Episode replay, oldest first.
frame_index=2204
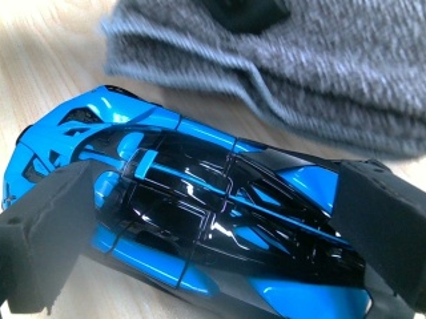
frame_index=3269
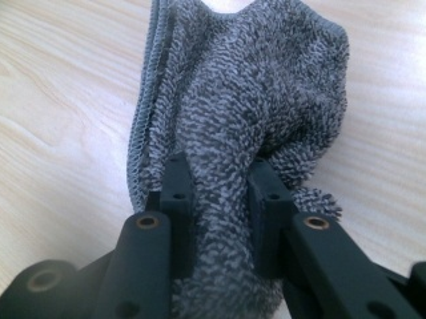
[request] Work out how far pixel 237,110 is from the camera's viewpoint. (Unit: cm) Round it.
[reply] 9
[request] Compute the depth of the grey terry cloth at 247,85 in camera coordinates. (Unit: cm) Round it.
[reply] 9
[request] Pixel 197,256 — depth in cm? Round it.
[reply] 8
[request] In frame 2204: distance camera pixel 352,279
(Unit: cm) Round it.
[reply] 9
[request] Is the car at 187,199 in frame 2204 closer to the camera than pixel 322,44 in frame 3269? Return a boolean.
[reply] true
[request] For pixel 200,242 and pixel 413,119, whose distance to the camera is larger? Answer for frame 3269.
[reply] pixel 413,119
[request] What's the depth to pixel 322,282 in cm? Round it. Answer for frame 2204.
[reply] 9
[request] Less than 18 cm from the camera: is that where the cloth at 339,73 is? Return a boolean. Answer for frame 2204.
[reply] true
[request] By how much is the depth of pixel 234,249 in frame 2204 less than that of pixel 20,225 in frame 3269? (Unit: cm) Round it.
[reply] 6
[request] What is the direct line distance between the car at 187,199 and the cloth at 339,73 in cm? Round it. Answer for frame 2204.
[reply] 7
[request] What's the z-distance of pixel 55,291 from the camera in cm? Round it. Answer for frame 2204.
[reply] 7
